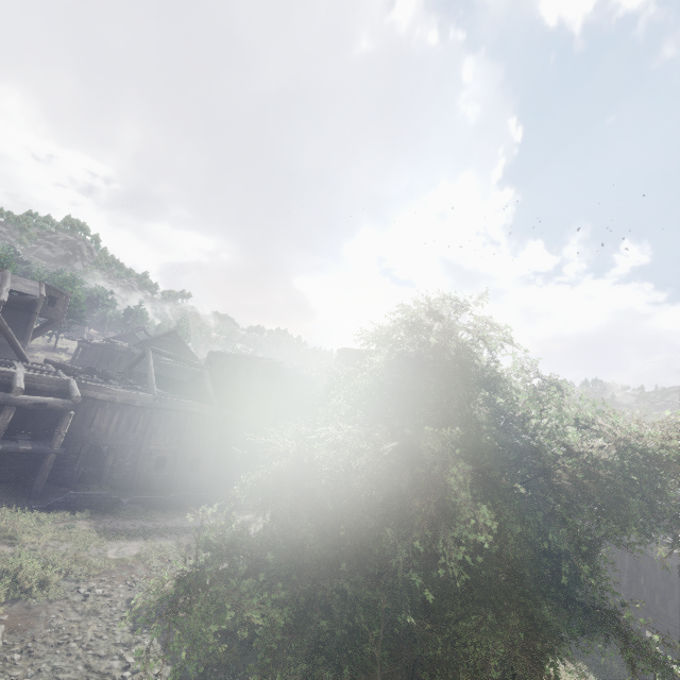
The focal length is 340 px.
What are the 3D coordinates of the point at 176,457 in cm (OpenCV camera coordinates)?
(-1119, 806, 2333)

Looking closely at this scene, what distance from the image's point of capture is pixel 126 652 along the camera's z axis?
9281mm

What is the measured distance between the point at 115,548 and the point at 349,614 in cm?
1360

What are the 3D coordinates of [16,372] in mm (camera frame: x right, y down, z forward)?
(-16697, 1672, 17547)

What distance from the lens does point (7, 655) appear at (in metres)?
8.20

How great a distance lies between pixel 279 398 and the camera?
32.9 metres

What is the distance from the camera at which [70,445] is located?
62.7ft

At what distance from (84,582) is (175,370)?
29681 millimetres

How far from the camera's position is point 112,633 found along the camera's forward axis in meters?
9.75

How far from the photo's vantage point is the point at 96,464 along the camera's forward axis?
75.0 ft

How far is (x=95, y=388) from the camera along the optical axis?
19984 mm

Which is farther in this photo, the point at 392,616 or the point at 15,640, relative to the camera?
the point at 15,640

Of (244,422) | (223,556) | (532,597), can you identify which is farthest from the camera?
(244,422)

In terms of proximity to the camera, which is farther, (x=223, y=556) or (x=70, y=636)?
(x=70, y=636)

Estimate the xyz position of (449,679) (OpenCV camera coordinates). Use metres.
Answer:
(1.38, 4.27, 4.28)

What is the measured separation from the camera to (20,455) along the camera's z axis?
696 inches

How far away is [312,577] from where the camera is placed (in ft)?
18.6

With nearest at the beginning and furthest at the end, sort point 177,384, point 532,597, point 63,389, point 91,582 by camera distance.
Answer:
point 532,597
point 91,582
point 63,389
point 177,384

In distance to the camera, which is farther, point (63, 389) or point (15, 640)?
point (63, 389)

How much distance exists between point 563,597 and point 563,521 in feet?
5.32

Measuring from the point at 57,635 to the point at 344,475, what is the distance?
9.55 metres

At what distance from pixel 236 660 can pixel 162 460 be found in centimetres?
1803

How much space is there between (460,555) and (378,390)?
452 centimetres
